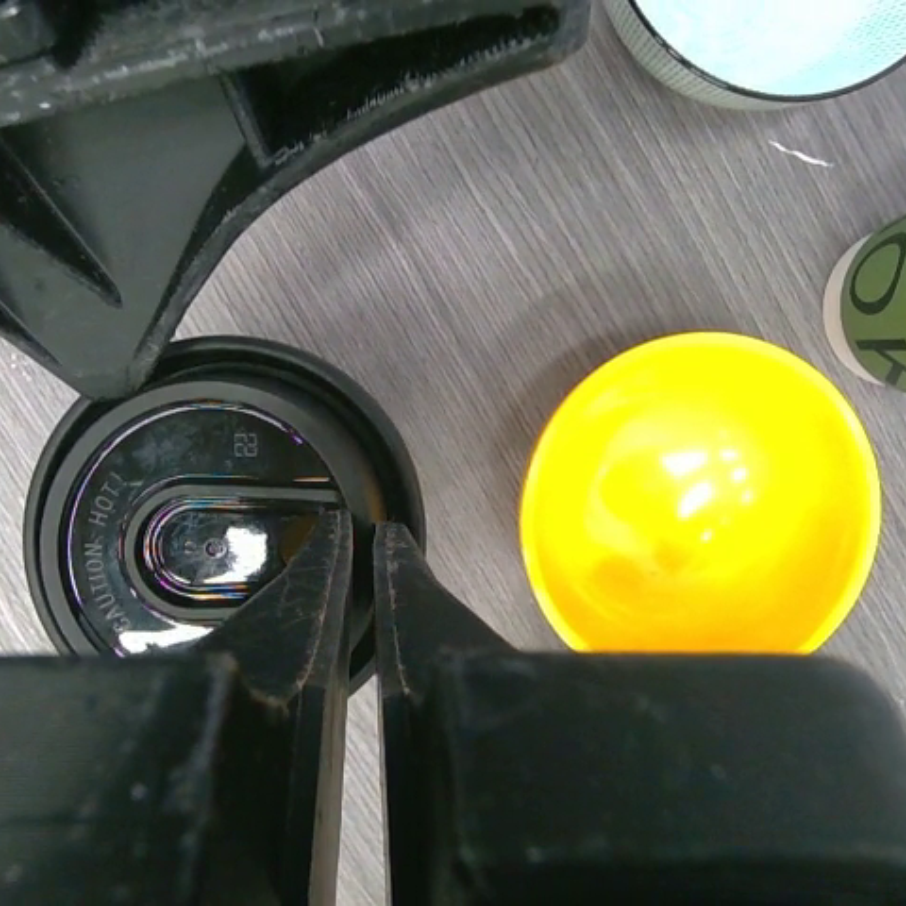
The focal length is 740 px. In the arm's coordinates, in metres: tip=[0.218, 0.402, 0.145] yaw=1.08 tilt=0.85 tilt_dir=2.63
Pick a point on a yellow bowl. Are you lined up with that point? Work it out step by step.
Yellow bowl: pixel (697, 497)
Where the gripper would land, going straight down: (360, 541)
Offset right in the picture ~ 0.119 m
Offset up in the picture ~ 0.000 m
Picture right, in the arm's axes = (cos(yaw), sin(yaw)) = (cos(1.08), sin(1.08)) = (0.471, 0.882)
Picture up, in the arm's axes = (-sin(yaw), cos(yaw)) = (-0.882, 0.471)
Move = offset right * picture right + offset up * picture up = 0.119 * (0.471, 0.882) + 0.000 * (-0.882, 0.471) = (0.056, 0.105) m
New position = tip + move = (0.218, 0.402) + (0.056, 0.105) = (0.274, 0.507) m
Distance to move = sqrt(0.056**2 + 0.105**2) = 0.119 m
Lined up (within 0.02 m)? 0.119 >= 0.02, so no
